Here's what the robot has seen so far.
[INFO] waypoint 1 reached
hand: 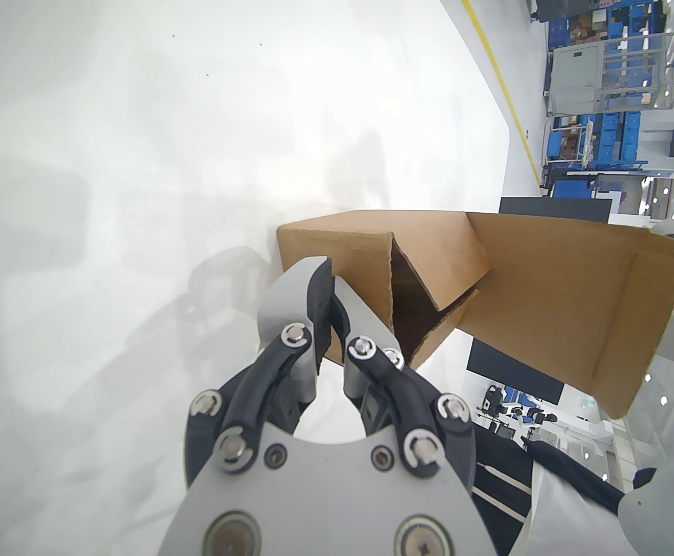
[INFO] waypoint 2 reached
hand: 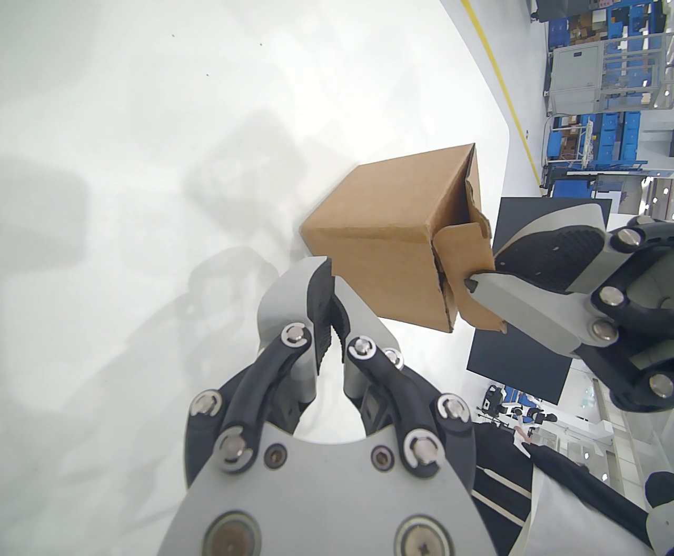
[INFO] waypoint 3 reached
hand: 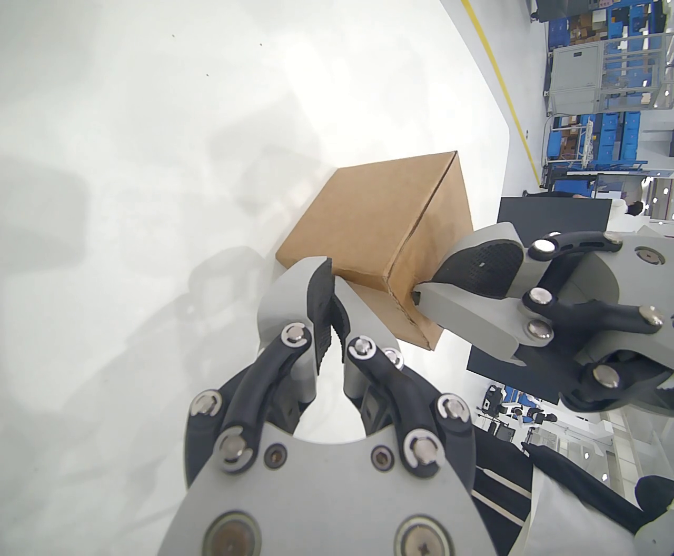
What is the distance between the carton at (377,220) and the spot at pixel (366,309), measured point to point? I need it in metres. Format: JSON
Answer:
{"estimate_m": 0.051}
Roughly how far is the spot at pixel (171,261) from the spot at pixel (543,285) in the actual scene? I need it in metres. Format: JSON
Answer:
{"estimate_m": 0.185}
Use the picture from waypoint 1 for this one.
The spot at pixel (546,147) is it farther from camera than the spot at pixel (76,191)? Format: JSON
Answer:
{"estimate": true}
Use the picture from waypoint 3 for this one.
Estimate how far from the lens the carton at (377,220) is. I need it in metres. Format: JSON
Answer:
{"estimate_m": 0.130}
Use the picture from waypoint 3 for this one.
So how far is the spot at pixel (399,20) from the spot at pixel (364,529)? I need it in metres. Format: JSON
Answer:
{"estimate_m": 0.313}
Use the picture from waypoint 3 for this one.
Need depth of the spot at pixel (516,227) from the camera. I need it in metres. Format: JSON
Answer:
{"estimate_m": 0.940}
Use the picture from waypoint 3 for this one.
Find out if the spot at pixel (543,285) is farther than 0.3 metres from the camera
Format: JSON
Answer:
{"estimate": false}
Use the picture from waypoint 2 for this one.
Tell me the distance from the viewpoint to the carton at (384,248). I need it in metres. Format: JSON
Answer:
{"estimate_m": 0.131}
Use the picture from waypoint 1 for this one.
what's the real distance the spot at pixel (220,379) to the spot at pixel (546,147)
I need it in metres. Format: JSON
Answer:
{"estimate_m": 7.635}
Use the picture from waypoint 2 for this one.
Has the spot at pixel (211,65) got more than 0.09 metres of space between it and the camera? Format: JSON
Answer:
{"estimate": true}
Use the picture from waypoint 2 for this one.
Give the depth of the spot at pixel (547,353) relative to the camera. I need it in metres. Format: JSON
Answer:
{"estimate_m": 0.877}
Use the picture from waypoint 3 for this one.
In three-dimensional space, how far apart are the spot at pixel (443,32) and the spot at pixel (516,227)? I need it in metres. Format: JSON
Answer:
{"estimate_m": 0.921}
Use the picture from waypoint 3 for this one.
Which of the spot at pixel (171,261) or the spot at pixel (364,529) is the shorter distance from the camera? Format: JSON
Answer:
{"estimate": "spot at pixel (364,529)"}
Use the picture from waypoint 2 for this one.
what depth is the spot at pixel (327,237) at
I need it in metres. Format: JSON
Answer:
{"estimate_m": 0.151}
